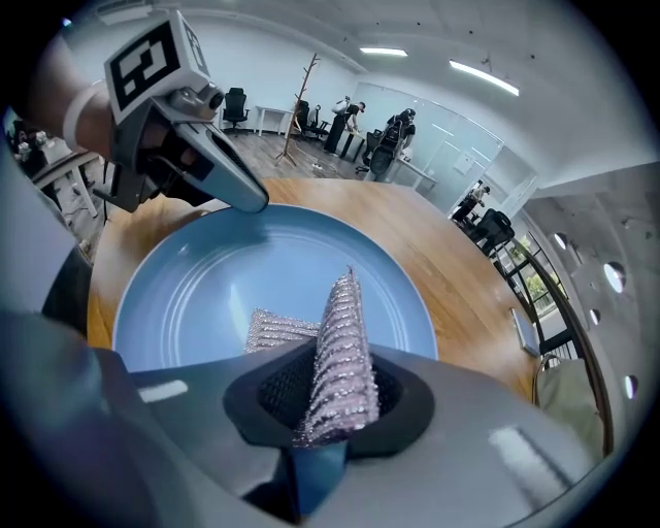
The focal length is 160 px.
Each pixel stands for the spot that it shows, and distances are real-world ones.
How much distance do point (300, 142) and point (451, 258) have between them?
4.646 metres

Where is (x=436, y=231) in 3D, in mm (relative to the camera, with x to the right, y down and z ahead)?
(321, -100, 409)

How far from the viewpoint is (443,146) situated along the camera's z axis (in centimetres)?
238.5

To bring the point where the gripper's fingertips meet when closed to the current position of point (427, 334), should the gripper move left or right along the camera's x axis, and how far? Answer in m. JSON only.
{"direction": "right", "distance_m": 0.102}

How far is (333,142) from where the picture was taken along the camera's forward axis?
3431 millimetres

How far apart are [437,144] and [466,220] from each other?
2.286m

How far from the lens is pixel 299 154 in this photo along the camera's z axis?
2.815 metres

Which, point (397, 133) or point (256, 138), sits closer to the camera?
point (397, 133)

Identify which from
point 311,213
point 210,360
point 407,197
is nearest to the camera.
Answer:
point 210,360

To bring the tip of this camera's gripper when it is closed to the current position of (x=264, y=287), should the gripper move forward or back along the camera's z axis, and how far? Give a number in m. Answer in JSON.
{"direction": "forward", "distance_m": 0.030}

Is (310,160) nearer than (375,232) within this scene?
No

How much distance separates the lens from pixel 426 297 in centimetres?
20.9

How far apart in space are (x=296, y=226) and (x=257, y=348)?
0.441 feet

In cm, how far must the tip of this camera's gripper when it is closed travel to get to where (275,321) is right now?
4.0

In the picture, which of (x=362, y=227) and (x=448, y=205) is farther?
(x=448, y=205)

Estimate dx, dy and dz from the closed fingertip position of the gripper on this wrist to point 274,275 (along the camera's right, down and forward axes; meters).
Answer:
(-0.047, -0.042, 0.041)

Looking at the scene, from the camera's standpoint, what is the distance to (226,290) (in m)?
0.120

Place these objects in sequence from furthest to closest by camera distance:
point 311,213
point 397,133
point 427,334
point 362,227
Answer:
point 397,133 → point 362,227 → point 311,213 → point 427,334

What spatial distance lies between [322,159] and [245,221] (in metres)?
3.649

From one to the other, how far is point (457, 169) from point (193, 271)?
414.0 centimetres

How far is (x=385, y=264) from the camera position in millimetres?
180

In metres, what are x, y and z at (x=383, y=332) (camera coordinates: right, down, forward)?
(0.052, 0.066, 0.141)

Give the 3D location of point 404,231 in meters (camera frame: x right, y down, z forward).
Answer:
(0.164, -0.073, 0.317)

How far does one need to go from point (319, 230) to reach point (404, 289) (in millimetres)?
122

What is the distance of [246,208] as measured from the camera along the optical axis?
134mm

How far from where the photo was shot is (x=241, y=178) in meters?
0.113

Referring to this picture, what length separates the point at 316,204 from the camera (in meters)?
0.263
